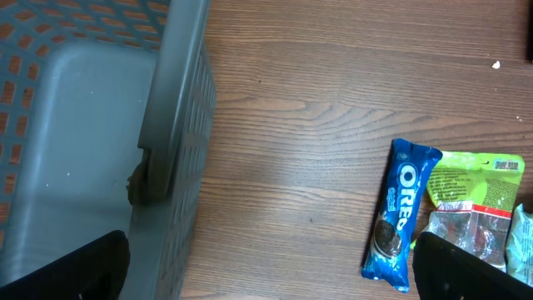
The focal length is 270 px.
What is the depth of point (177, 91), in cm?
12.2
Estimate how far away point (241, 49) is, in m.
0.392
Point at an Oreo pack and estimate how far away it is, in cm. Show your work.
Position in the image: (415, 157)
Edge pixels: (385, 278), (418, 145)
Apparent size = √((418 - 385)² + (278 - 145)²) = 137 px
Actual size ≈ 18.7 cm
Depth = focal length · actual size / apparent size = 270 · 18.7 / 137 = 36.9 cm
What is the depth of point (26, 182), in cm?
36.5
